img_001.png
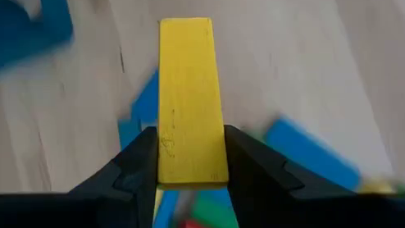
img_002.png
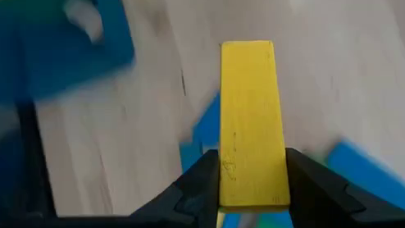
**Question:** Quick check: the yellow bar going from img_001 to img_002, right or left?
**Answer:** right

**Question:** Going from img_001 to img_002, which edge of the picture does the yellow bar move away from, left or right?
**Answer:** left

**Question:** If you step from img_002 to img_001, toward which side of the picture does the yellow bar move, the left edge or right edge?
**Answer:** left edge

